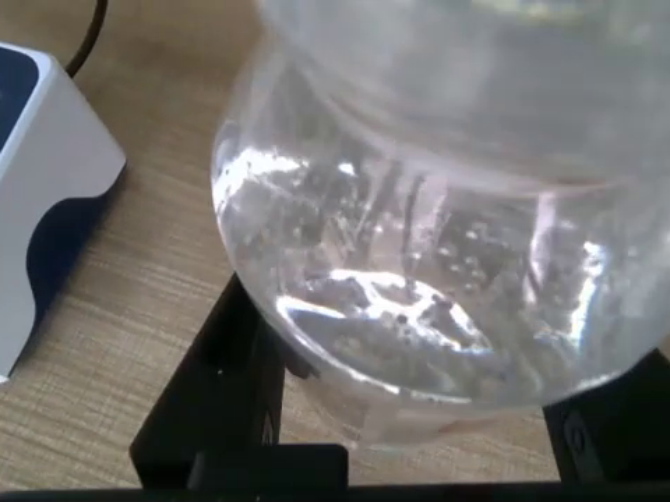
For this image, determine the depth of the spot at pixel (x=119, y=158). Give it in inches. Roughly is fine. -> 8 in
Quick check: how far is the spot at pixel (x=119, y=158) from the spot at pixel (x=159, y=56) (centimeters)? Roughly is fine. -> 8 cm
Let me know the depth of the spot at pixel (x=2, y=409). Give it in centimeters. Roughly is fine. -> 18 cm
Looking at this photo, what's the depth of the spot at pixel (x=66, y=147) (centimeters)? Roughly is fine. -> 18 cm
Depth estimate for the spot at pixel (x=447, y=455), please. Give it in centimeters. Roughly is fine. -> 18 cm
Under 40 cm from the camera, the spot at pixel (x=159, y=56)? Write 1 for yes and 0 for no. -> 1
